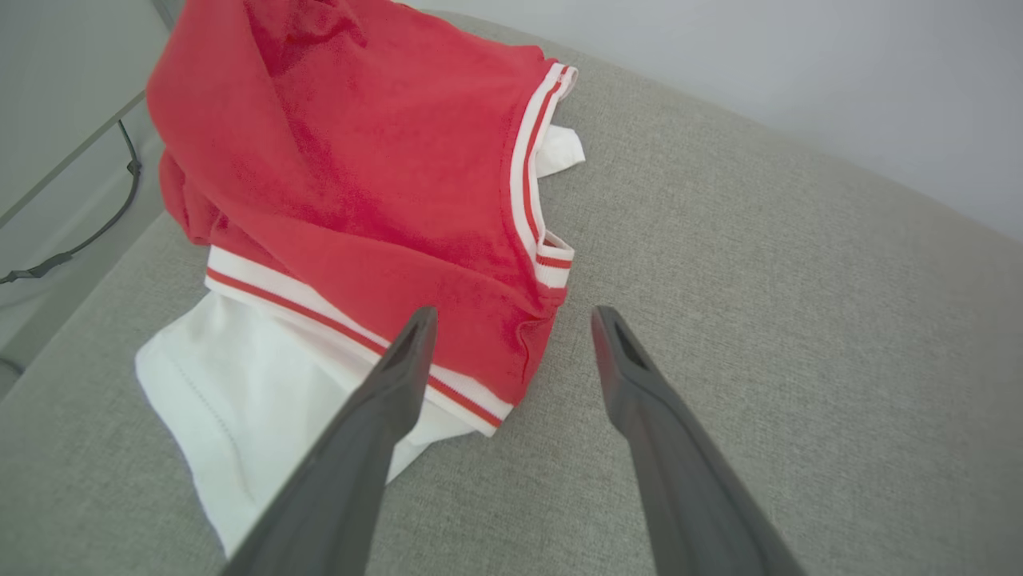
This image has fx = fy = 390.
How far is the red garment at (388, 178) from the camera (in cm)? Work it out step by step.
Physical span ≈ 19.4 cm
Opposite edges: (158, 63), (568, 268)
Apparent span = √((568 − 158)² + (268 − 63)²) = 458 px
Distance = focal length × physical span / apparent span = 390 × 19.4 / 458 = 16.5 cm
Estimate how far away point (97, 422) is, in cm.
15.7
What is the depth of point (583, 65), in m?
0.279
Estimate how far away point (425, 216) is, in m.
0.173
